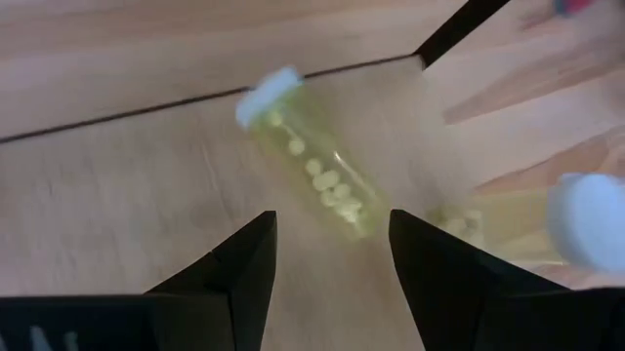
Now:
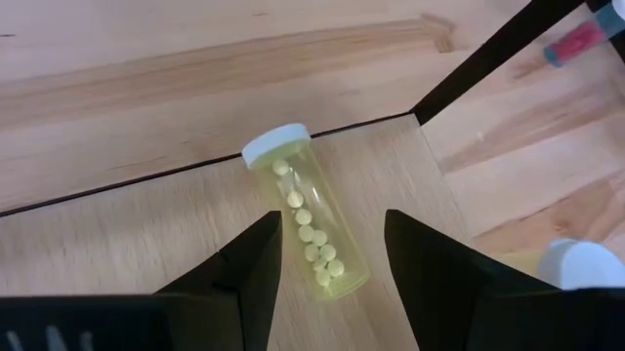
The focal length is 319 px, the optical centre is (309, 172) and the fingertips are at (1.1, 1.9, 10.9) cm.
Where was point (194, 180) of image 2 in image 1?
[187, 118]
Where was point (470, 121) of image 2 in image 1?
[475, 72]
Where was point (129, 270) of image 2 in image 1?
[120, 210]
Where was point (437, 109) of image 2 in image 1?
[439, 52]
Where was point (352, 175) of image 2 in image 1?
[356, 119]
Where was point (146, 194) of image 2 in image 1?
[136, 131]
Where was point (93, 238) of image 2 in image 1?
[80, 176]
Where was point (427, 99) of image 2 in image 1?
[430, 41]
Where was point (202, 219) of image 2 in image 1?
[197, 160]
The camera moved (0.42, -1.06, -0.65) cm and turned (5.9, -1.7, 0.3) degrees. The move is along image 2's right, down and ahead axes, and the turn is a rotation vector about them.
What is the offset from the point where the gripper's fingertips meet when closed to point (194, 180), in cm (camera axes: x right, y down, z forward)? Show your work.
In image 1: (187, 118)
Lens distortion: small
With the camera's turn undone = (187, 118) rotated by (-5.9, 1.7, -0.3) degrees = (199, 152)
Disparity in y = 152 - 180 = -28 px
Pixels from centre = 152 - 172 = -20 px
Depth = (focal length · move down - pixels from centre · move ahead) / disparity = (319 · (-1.06) - (-20) · (-0.65)) / (-28) = (-338.14 - 13) / (-28) = -351.14 / (-28) = 12.5 cm
Right of the camera = (x - centre x) · depth / focal length = (194 - 309) · 12.5 / 319 = -4.5 cm
Down from the camera = (y - centre y) · depth / focal length = (180 - 172) · 12.5 / 319 = 0.3 cm
Offset = (right, down, depth) - fingertips = (-4.5, 0.3, 12.5) - (1.1, 1.9, 10.9) = (-5.6, -1.6, 1.6) cm
Is that point where the fingertips would close? no
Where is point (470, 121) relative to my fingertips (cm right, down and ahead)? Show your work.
In image 1: (475, 72)
Lens distortion: small
With the camera's turn undone = (475, 72) rotated by (-5.9, 1.7, -0.3) degrees = (482, 105)
Disparity in y = 105 - 121 = -16 px
Pixels from centre = 105 - 172 = -67 px
Depth = (focal length · move down - pixels from centre · move ahead) / disparity = (319 · (-1.06) - (-67) · (-0.65)) / (-16) = (-338.14 - 43.55) / (-16) = -381.69 / (-16) = 23.9 cm
Right of the camera ≈ 12.2 cm
Down from the camera ≈ -3.9 cm
Offset = (right, down, depth) - fingertips = (12.2, -3.9, 23.9) - (1.1, 1.9, 10.9) = (11.1, -5.8, 13.0) cm
Is that point where the fingertips would close? no
